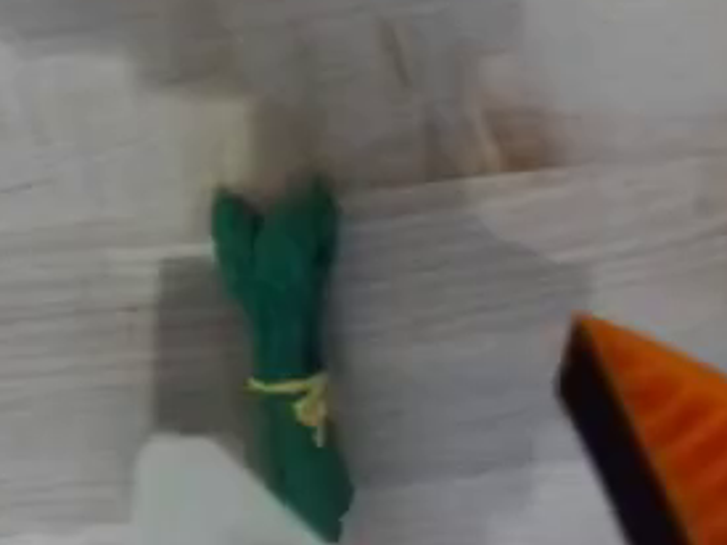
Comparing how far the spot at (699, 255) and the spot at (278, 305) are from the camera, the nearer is the spot at (278, 305).
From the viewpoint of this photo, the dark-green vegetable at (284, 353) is 25.8 centimeters away.
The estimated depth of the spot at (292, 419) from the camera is 26.0 centimeters.
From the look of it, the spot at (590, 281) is 29.1 centimeters from the camera.
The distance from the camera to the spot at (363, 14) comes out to 27.1 centimeters.
